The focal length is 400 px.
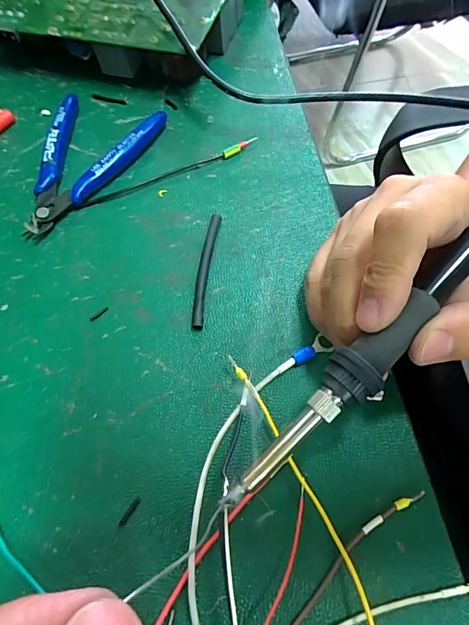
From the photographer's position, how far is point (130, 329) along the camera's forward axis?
0.218 metres

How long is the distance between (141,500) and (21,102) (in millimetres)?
305

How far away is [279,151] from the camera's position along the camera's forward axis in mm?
270

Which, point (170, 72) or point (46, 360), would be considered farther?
point (170, 72)

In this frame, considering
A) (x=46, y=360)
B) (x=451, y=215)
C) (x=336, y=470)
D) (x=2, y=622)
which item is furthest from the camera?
(x=46, y=360)

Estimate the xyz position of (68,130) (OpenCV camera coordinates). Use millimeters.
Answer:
(-117, -128, 279)

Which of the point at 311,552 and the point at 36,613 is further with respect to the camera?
the point at 311,552

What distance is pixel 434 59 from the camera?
161.8cm

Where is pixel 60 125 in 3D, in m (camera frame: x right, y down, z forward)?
(-0.121, -0.130, 0.275)

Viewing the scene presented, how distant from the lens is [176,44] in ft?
0.877

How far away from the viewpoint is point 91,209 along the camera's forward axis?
0.839ft

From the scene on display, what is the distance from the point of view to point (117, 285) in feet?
0.753

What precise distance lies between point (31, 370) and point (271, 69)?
11.01 inches

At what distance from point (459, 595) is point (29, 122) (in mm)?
379

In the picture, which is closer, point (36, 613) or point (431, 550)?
point (36, 613)

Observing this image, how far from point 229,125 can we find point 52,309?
0.574ft

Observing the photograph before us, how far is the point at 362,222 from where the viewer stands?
0.577 ft

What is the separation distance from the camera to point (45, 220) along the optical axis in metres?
0.246

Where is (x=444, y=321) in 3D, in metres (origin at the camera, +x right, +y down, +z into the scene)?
(0.082, 0.004, 0.154)

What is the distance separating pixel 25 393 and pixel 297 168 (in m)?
0.212

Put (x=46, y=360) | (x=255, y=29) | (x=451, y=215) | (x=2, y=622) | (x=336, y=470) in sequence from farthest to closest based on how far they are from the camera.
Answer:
(x=255, y=29) > (x=46, y=360) > (x=336, y=470) > (x=451, y=215) > (x=2, y=622)

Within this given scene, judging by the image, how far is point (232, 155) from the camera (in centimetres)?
26.9

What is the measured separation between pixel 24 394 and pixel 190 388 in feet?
0.281
